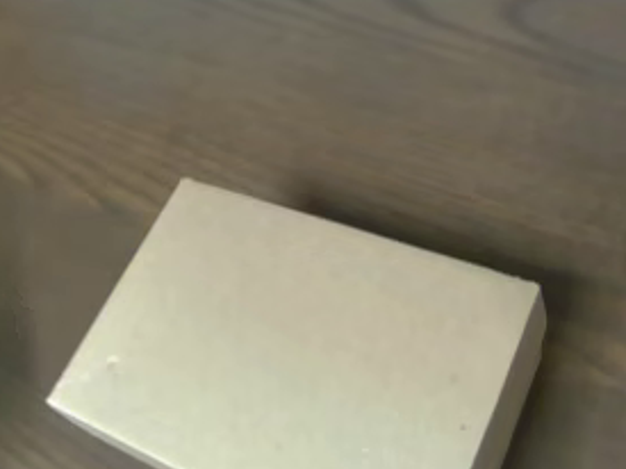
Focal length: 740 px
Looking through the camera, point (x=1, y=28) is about 68.1 centimeters away.
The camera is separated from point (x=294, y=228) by 36.4 centimeters.
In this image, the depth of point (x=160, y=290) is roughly 36.5 centimeters.
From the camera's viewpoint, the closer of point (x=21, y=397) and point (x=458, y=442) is point (x=458, y=442).
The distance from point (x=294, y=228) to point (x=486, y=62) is 22.7 centimeters.
